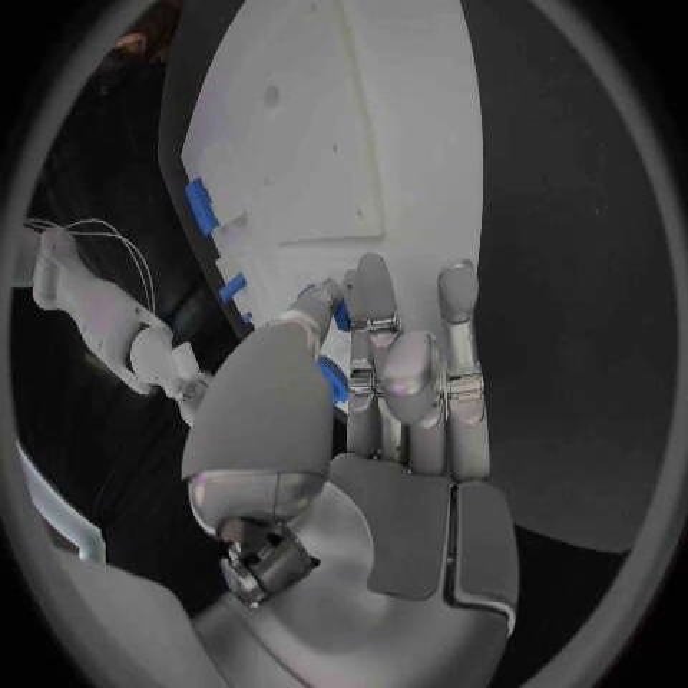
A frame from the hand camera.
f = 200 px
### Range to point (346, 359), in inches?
8.3 in

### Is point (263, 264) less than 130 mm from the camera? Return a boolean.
false

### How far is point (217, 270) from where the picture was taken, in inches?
14.8 in

